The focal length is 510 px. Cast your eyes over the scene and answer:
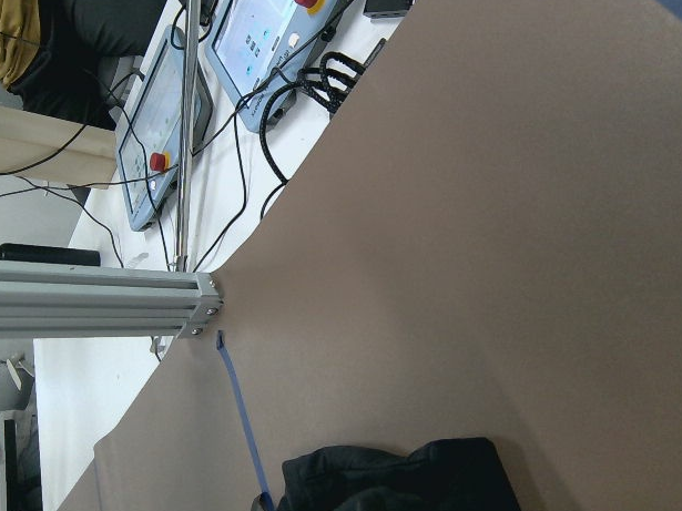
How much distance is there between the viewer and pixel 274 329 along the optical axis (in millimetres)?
412

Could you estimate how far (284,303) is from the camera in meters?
0.405

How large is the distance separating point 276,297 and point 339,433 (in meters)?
0.121

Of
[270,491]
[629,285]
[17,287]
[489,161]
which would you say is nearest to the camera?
[629,285]

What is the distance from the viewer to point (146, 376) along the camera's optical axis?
0.868m

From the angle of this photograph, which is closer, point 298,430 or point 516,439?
point 516,439

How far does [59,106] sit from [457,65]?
127.6 cm

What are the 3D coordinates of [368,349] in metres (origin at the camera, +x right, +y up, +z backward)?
(0.018, -0.061, -0.331)

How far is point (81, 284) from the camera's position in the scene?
0.393 metres

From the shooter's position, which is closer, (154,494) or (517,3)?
(517,3)

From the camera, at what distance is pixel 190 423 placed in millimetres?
509

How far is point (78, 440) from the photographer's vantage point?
3.708ft

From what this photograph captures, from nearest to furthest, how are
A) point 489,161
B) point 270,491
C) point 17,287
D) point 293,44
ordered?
point 489,161 < point 17,287 < point 270,491 < point 293,44

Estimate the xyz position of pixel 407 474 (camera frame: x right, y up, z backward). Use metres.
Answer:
(0.036, -0.120, -0.281)

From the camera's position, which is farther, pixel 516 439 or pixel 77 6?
pixel 77 6

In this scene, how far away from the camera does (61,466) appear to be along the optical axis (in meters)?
1.209

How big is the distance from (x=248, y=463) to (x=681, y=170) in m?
0.369

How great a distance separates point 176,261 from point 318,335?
0.445 meters

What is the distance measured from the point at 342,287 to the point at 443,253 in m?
0.088

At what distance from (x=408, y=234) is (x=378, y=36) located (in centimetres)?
27.6

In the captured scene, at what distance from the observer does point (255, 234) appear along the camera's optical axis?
0.444 meters

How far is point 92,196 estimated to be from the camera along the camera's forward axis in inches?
47.94

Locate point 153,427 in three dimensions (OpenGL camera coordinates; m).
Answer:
(-0.209, -0.192, -0.575)
